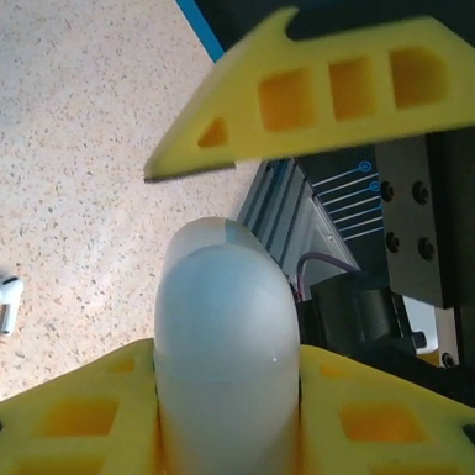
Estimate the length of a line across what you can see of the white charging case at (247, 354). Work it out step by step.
Real span ≈ 2.1 cm
Edge pixels: (154, 354), (299, 354)
Span in pixels = 299 − 154 = 145 px
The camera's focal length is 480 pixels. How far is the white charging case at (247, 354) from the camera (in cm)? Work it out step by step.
Depth = focal length × real span / span in pixels = 480 × 2.1 / 145 = 7.0 cm
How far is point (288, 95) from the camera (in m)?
0.092
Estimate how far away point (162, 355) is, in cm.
6.7
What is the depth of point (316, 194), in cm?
74.3
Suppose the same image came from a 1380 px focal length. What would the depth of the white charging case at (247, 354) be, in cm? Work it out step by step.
Depth = focal length × real span / span in pixels = 1380 × 2.1 / 145 = 20.0 cm
